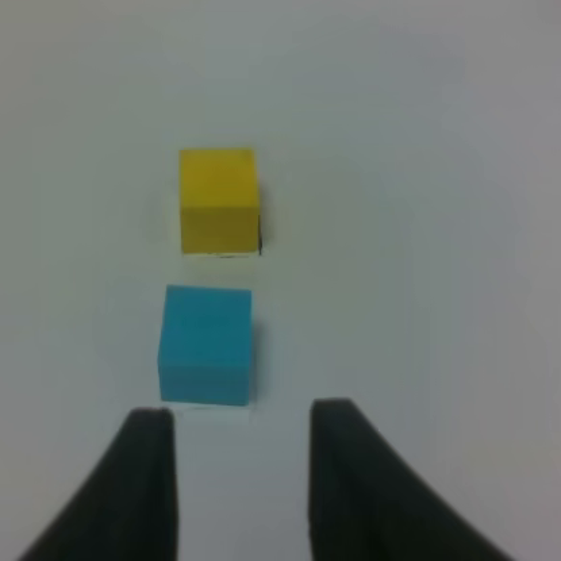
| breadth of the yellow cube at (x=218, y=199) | 4 centimeters |
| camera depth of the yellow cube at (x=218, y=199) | 42 centimeters |
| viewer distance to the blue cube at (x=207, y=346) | 37 centimeters |
